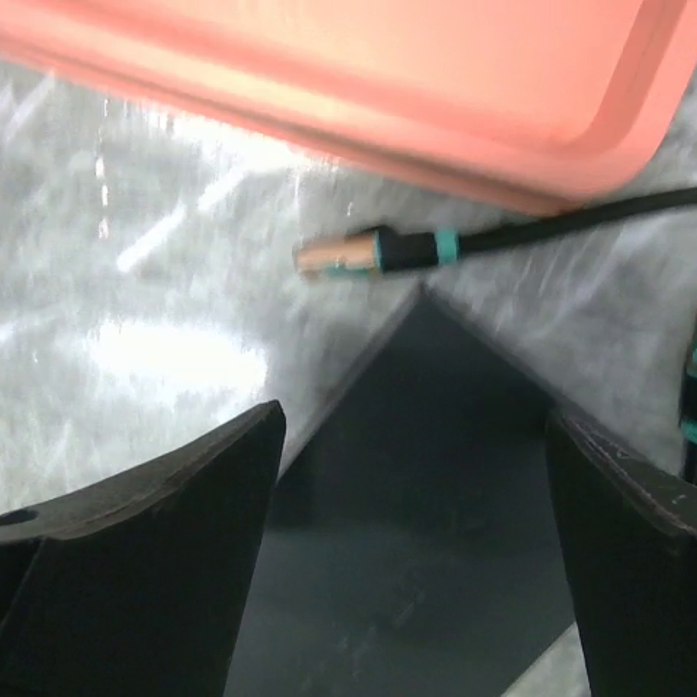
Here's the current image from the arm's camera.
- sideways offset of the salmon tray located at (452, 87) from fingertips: right by 1.0cm
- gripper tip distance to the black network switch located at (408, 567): 4.6cm
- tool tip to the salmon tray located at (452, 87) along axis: 6.8cm
